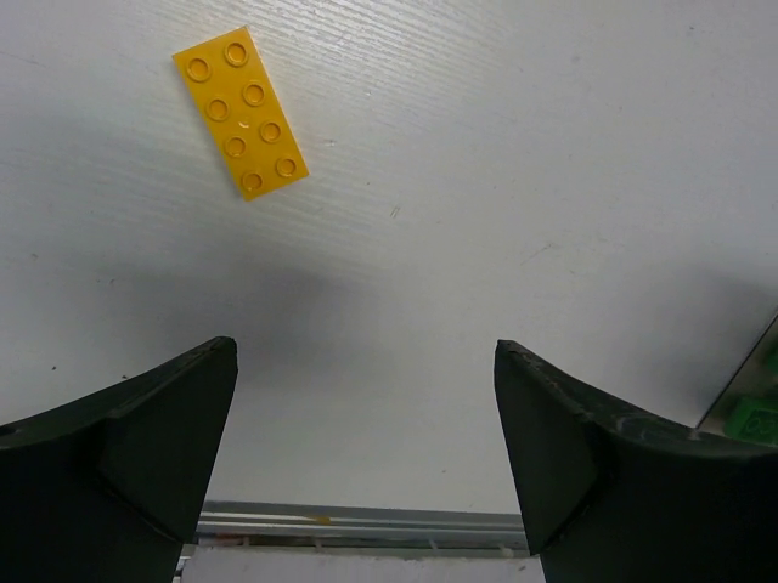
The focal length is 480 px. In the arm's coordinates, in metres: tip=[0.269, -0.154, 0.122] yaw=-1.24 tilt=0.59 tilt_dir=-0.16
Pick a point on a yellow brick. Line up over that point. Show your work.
Yellow brick: at (223, 72)
Where the gripper would land: (307, 254)
Gap right in the image ≈ -0.033 m
Gap up in the image ≈ 0.085 m
Image right, in the arm's axes = (cos(yaw), sin(yaw)) = (cos(-1.24), sin(-1.24)) = (0.325, -0.946)
Image up, in the arm's axes = (-sin(yaw), cos(yaw)) = (0.946, 0.325)
Move = gap right · image right + gap up · image up = -0.033 · (0.325, -0.946) + 0.085 · (0.946, 0.325) = (0.070, 0.059) m
Goal = tip + move = (0.269, -0.154) + (0.070, 0.059) = (0.339, -0.095) m
Length of the move = √(0.070² + 0.059²) = 0.092 m
Lined up to begin with (within 0.02 m)? 0.092 ≥ 0.02, so no
